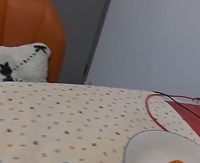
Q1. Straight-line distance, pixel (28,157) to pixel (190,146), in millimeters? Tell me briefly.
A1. The actual distance between pixel (28,157) and pixel (190,146) is close to 262 mm.

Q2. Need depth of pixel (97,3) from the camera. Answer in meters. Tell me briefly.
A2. Measured from the camera, pixel (97,3) is 1.813 m away.

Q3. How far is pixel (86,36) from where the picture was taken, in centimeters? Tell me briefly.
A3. Pixel (86,36) appears at a camera distance of 192.5 cm.

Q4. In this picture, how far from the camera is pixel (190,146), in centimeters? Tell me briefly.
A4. Pixel (190,146) appears at a camera distance of 32.9 cm.

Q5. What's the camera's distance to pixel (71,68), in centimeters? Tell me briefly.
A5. From the lens, pixel (71,68) is about 201.7 cm away.

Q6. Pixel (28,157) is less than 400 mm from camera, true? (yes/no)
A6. Yes.

